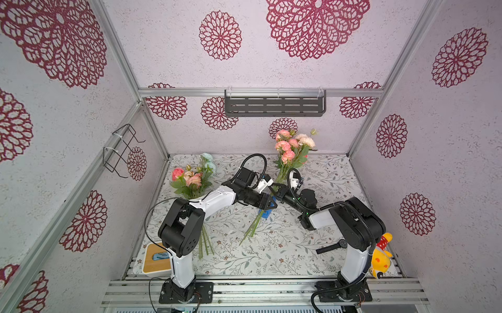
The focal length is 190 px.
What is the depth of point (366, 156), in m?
1.132
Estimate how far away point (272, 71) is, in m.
0.887
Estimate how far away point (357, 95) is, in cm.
97.5
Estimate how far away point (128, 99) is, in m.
0.912
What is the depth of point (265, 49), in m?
0.816
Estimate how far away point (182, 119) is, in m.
1.087
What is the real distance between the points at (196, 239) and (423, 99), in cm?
97.7
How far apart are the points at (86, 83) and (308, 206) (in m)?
0.899
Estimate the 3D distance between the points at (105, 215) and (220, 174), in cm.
57.3
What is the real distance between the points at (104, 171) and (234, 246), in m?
0.594
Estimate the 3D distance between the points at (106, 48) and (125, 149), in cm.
39.3
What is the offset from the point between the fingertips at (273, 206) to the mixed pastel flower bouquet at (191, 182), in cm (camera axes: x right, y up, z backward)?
-41.0, 9.6, -14.4
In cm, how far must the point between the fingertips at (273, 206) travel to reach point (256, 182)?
14.3
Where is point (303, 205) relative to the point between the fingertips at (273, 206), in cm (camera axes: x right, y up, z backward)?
10.3, 2.1, 11.4
